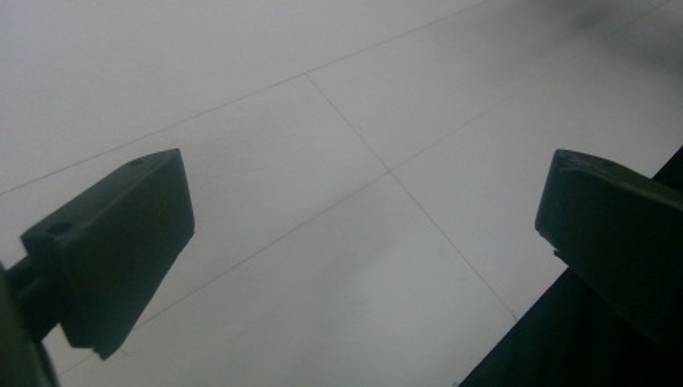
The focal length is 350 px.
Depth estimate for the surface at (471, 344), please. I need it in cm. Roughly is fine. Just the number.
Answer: 18
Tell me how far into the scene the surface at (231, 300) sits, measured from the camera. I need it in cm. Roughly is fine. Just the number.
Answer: 17
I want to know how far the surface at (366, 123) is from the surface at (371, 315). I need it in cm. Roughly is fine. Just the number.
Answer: 12
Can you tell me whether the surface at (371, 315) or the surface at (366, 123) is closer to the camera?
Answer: surface at (371, 315)
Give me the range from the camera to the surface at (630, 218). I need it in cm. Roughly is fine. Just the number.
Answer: 6
